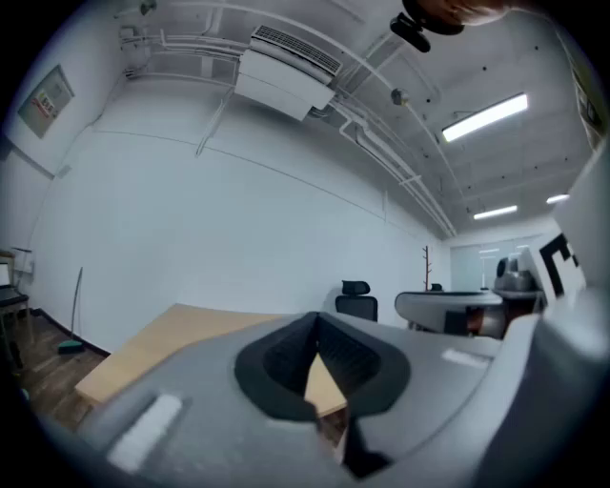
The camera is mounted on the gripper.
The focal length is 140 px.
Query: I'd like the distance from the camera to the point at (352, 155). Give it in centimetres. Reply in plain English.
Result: Close to 205 centimeters.
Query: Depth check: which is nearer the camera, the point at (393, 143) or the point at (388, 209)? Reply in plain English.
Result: The nearer one is the point at (393, 143).
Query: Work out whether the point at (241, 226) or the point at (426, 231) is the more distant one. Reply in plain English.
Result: It's the point at (426, 231).
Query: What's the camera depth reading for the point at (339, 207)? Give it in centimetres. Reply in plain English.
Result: Estimated at 174 centimeters.
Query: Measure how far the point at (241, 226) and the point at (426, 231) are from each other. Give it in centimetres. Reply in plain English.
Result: Somewhere around 417 centimeters.
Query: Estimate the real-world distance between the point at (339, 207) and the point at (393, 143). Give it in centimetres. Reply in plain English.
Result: I'd say 141 centimeters.
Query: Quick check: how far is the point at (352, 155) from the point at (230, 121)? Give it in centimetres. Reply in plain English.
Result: 179 centimeters
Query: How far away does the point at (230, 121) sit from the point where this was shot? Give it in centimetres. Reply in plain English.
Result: Its depth is about 120 centimeters.
